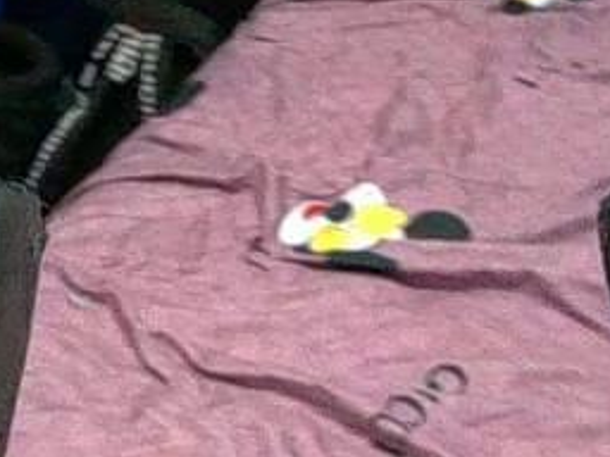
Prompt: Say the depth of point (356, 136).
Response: 83.3 cm.

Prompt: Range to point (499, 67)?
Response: 91.9 cm.

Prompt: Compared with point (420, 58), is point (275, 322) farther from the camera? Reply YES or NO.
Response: NO.

